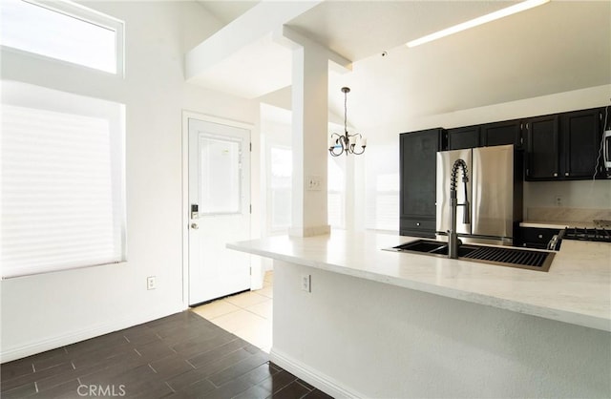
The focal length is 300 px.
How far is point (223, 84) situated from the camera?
10.7ft

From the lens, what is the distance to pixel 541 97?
3.66 m

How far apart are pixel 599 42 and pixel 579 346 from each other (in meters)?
3.28

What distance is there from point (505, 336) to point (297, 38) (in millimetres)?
2138

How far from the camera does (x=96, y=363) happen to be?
2.22 m

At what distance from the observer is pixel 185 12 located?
10.7ft

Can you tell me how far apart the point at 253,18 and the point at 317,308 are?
7.32 feet

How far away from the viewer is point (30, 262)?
2.36 meters

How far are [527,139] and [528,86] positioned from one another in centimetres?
65

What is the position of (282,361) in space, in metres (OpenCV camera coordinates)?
(-0.17, 1.16, 2.14)

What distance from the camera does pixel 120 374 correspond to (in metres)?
2.07

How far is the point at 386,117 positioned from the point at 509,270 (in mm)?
4174

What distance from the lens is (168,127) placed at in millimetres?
3088

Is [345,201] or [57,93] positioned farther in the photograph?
[345,201]

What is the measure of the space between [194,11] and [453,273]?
3716mm

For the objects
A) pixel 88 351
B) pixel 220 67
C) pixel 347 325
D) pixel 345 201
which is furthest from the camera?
pixel 345 201

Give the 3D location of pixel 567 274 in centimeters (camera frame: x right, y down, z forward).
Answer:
(98, 28, 112)

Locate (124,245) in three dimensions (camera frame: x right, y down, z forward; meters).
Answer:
(-1.74, 0.44, 2.85)

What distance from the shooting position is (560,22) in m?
2.75

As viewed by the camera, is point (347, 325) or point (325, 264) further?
point (347, 325)

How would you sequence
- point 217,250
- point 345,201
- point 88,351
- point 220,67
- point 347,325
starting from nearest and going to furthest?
point 347,325 < point 88,351 < point 220,67 < point 217,250 < point 345,201

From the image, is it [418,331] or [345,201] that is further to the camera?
[345,201]

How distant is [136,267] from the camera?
2.90 m
